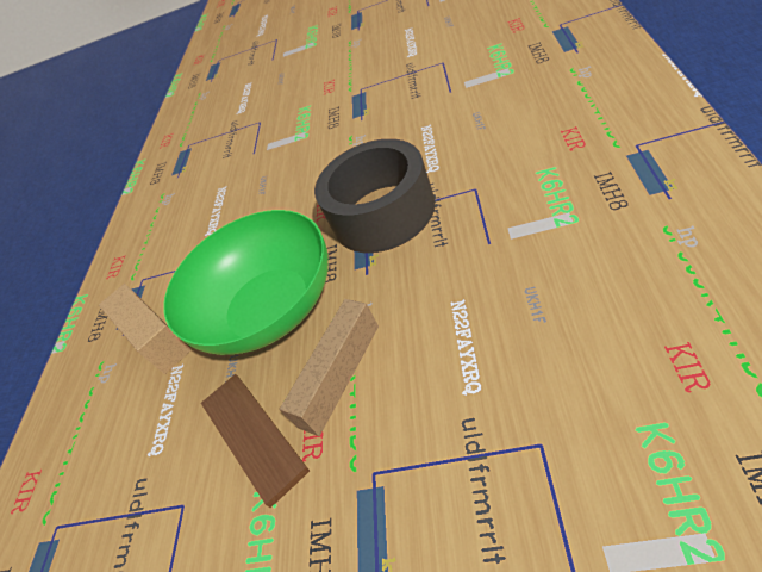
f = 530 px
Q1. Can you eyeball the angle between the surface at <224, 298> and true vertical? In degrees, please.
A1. 62°

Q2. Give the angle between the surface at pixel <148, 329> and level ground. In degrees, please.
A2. 0°

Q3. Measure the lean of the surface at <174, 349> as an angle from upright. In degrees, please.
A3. 0°

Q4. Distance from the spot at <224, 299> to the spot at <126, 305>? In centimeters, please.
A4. 8 centimeters

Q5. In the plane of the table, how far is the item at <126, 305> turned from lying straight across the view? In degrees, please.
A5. 44°

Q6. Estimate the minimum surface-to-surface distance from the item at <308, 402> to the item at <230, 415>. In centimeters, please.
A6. 1 centimeter

